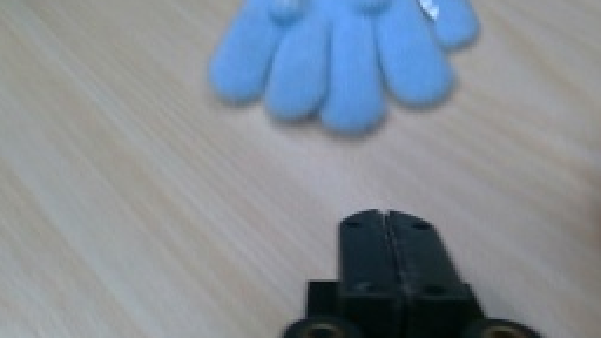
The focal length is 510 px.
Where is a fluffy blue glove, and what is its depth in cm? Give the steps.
Location: (358, 10)
Endpoints: (228, 32), (475, 32)
Size in the image = 475 - 228 = 247 px
True size: about 8.4 cm
Distance from the camera = focal length * true size / size in the image = 510 * 8.4 / 247 = 17.3 cm
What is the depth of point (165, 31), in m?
0.182
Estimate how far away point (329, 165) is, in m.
0.152
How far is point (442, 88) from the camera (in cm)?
16.0
